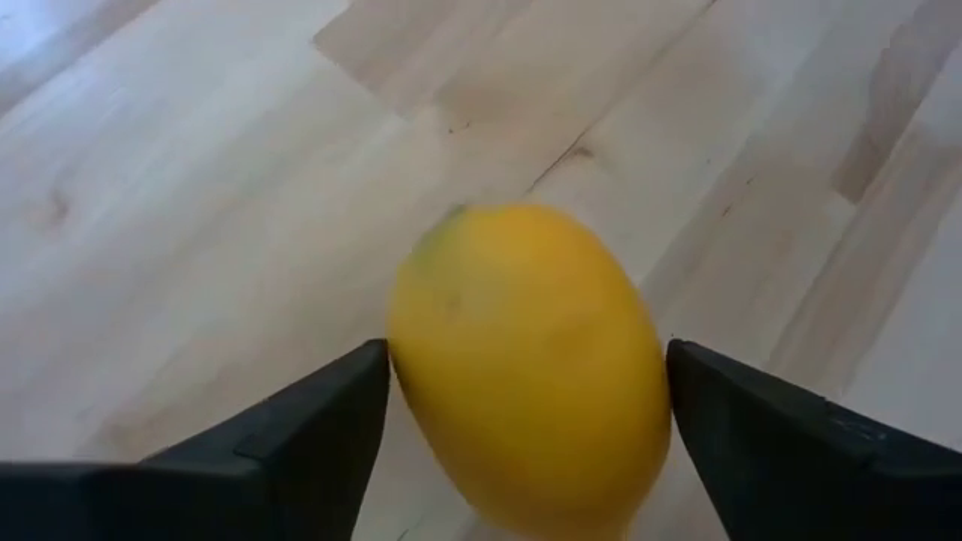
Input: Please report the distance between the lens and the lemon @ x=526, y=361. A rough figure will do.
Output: roughly 9 centimetres
